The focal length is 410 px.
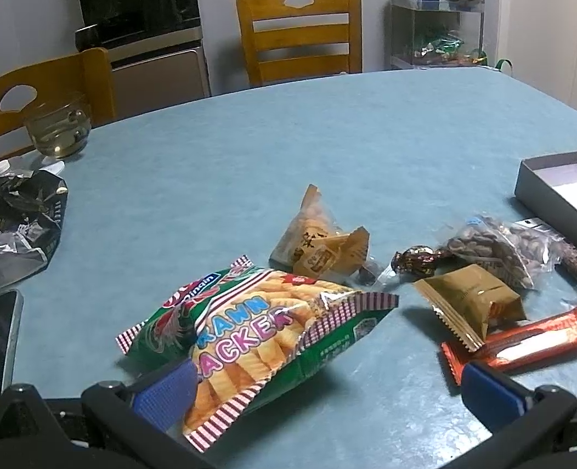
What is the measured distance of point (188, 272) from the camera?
324 millimetres

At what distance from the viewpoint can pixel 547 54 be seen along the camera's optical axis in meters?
1.76

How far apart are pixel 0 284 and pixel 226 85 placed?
133.2 cm

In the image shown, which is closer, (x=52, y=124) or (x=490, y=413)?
(x=490, y=413)

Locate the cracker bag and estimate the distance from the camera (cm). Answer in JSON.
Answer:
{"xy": [253, 332], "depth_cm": 18.3}

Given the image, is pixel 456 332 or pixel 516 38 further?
pixel 516 38

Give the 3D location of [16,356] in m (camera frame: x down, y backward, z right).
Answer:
(0.095, -0.269, -0.227)

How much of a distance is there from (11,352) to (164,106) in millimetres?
978

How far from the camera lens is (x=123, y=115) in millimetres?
1087

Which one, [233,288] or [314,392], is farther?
[314,392]

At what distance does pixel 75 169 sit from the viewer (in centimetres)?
52.7

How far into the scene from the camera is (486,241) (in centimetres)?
27.5

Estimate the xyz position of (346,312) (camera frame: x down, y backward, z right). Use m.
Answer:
(0.039, -0.197, 0.028)

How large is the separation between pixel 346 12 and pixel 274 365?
1.38m

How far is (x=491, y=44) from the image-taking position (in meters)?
1.57

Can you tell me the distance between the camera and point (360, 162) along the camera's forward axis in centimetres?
43.3

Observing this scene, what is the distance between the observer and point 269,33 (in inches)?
49.81

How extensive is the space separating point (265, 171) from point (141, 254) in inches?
6.46
